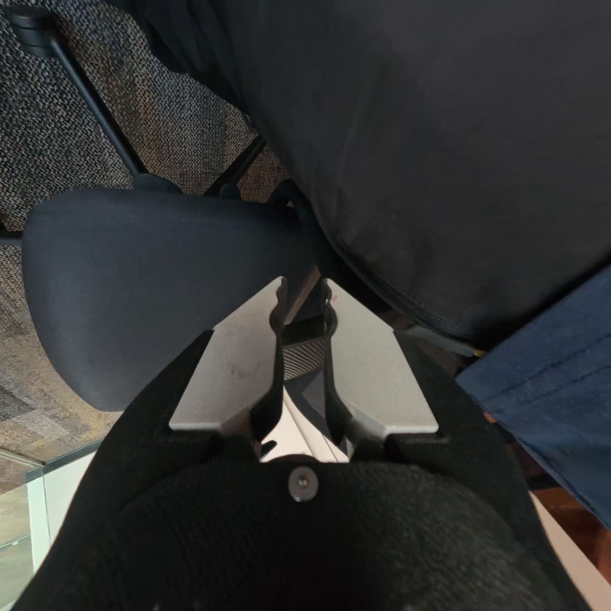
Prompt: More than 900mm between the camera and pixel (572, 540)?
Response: Yes

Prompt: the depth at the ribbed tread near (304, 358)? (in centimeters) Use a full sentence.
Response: Measured from the camera, the ribbed tread near (304, 358) is 20.9cm away.

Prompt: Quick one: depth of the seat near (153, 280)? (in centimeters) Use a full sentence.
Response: The seat near (153, 280) is at a depth of 33.3cm.

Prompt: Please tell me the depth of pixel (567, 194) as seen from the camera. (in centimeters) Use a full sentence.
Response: The camera is separated from pixel (567, 194) by 8.3cm.

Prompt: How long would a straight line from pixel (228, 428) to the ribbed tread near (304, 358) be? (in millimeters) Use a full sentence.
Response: From pixel (228, 428) to the ribbed tread near (304, 358) it is 148mm.

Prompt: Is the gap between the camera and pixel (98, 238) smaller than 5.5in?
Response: No

